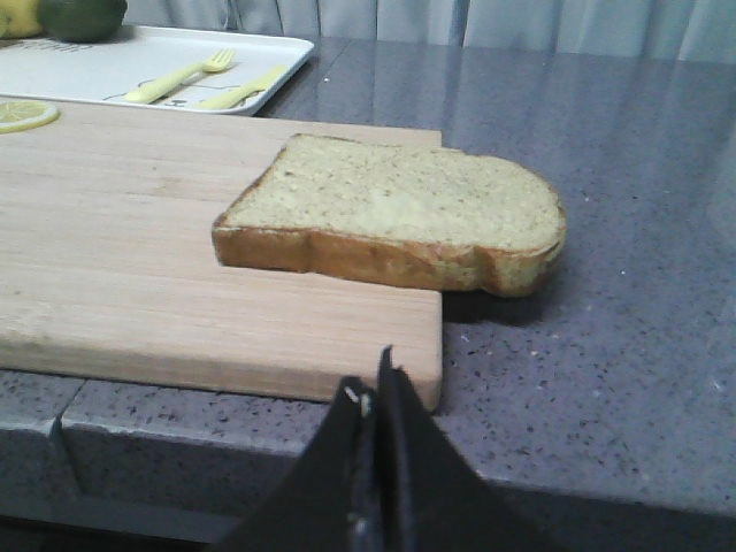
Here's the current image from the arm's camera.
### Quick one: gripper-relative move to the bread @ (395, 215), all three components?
Right by 0.9cm, up by 0.5cm, forward by 13.4cm

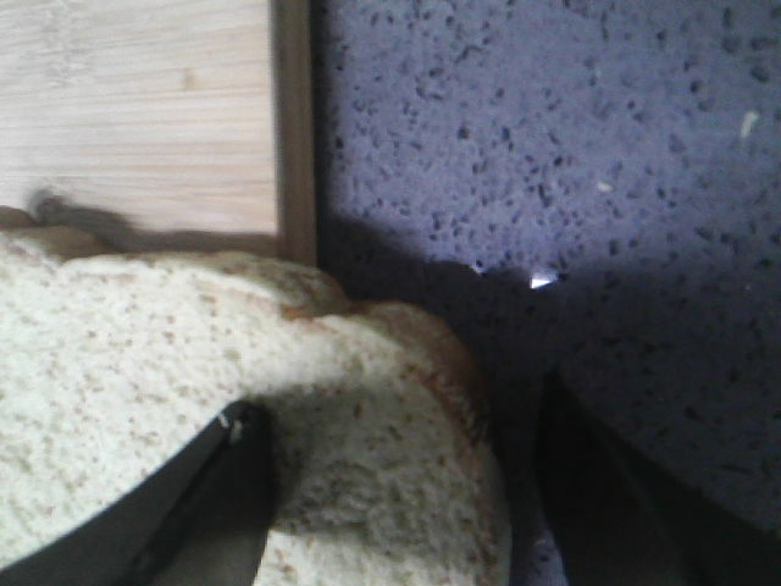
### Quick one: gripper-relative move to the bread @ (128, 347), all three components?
Left by 6.0cm, up by 1.0cm, forward by 2.1cm

